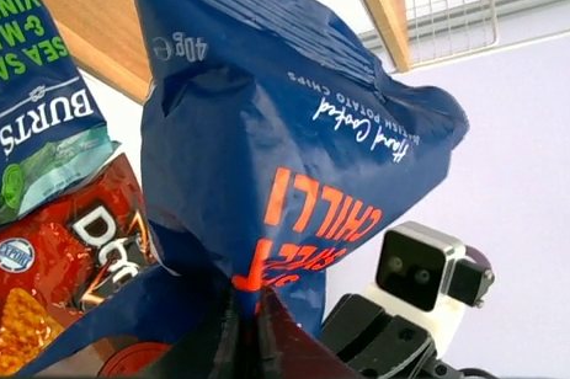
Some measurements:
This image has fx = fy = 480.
If the round blue-and-white badge near [14, 255] slid a bit rightward in the camera's view, would the room between it and the gripper become larger or smaller? -> smaller
From the camera's view, which way would the round blue-and-white badge near [14, 255] have to be slid to move it away from the gripper, right or left? -> left
